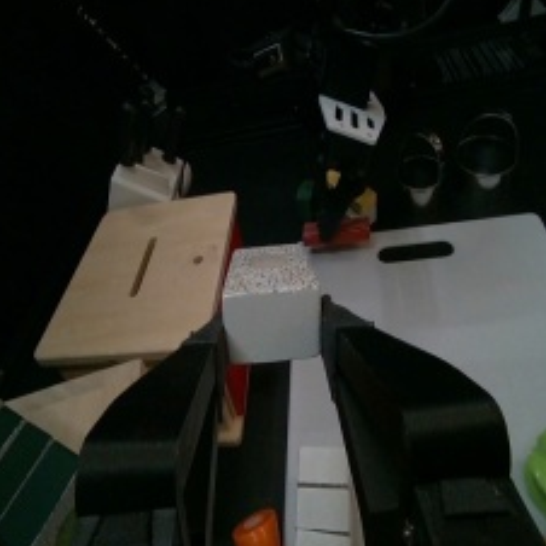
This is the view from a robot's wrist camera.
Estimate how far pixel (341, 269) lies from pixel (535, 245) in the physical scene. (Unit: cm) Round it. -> My estimate is 19 cm.
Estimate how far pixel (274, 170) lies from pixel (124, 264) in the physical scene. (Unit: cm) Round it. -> My estimate is 27 cm.
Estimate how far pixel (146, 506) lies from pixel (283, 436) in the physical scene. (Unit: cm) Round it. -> My estimate is 25 cm.
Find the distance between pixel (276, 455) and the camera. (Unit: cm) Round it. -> Maybe 30 cm.
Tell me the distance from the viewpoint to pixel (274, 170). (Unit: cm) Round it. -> Its depth is about 54 cm.
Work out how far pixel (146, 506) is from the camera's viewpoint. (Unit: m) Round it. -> About 0.07 m.
